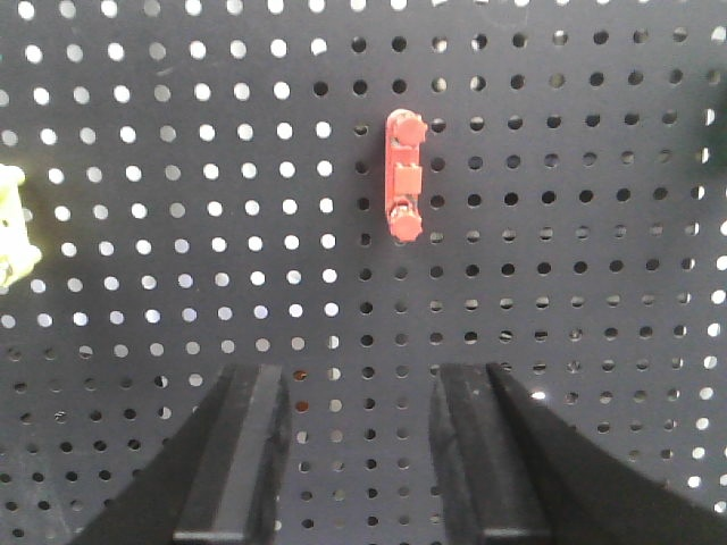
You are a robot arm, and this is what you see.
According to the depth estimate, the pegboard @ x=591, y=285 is 260 mm from the camera.
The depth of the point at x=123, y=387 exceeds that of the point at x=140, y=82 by 37 mm.
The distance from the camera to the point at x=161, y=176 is 245 mm.
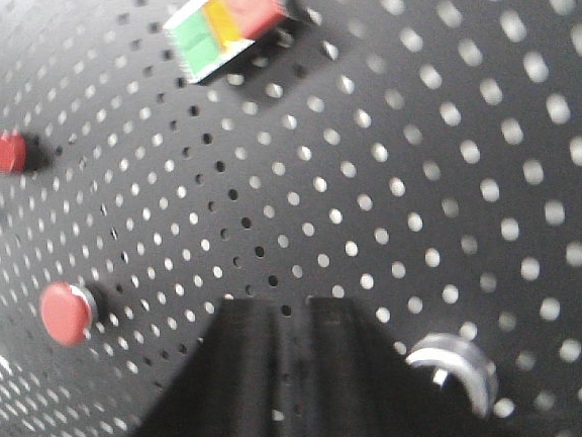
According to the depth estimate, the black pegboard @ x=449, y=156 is 192 mm from the camera.
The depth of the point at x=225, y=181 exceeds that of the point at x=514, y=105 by 76 mm.
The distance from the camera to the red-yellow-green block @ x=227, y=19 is 218 mm.
